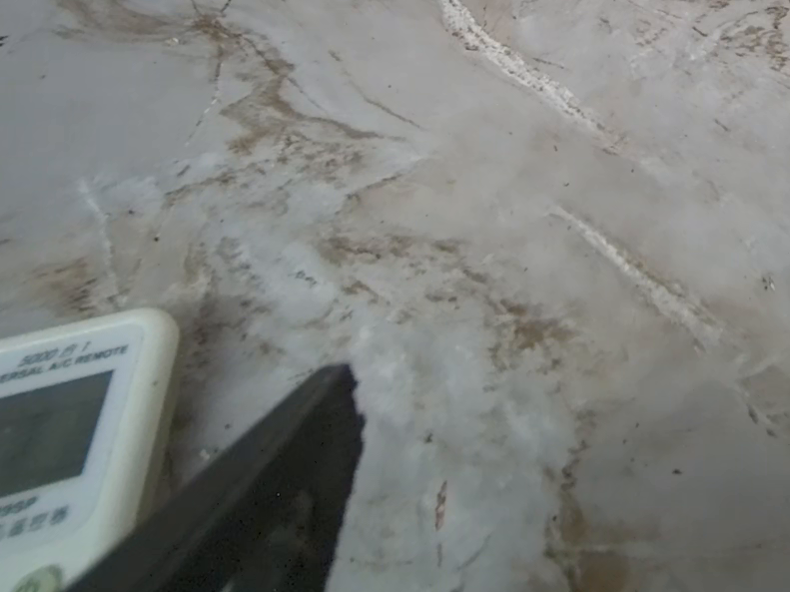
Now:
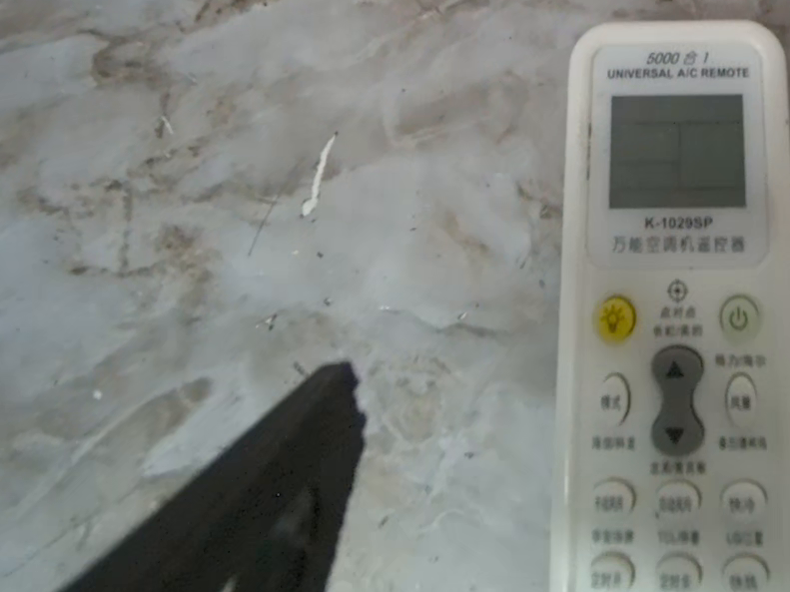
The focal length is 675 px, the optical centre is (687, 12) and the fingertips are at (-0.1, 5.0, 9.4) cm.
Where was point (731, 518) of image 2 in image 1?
out of view
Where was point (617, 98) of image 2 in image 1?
out of view
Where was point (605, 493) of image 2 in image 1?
out of view
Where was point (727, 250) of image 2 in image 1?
[45, 525]
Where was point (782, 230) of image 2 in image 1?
[114, 482]
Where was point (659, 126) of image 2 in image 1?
[10, 424]
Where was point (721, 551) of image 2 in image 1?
out of view
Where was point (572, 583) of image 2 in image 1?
out of view
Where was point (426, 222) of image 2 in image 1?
out of view
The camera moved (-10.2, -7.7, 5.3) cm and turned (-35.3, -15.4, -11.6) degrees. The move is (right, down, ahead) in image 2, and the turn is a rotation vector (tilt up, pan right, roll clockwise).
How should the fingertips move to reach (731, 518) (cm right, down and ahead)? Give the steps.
Same point in image 1: out of view, so can't triangulate
Estimated depth ≈ 13.4 cm
Right of the camera ≈ 0.9 cm
Down from the camera ≈ 9.4 cm
Offset = (right, down, depth) - fingertips = (0.9, 9.4, 13.4) - (-0.1, 5.0, 9.4) = (1.0, 4.4, 4.0) cm
Between the fingers? no
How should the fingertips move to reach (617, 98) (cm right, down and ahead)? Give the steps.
Same point in image 1: out of view, so can't triangulate
Estimated depth ≈ 15.3 cm
Right of the camera = (x - centre x) · depth / focal length = (617 - 687) · 15.3 / 675 = -1.6 cm
Down from the camera = (y - centre y) · depth / focal length = (98 - 12) · 15.3 / 675 = 1.9 cm
Offset = (right, down, depth) - fingertips = (-1.6, 1.9, 15.3) - (-0.1, 5.0, 9.4) = (-1.5, -3.1, 5.9) cm
Between the fingers? no
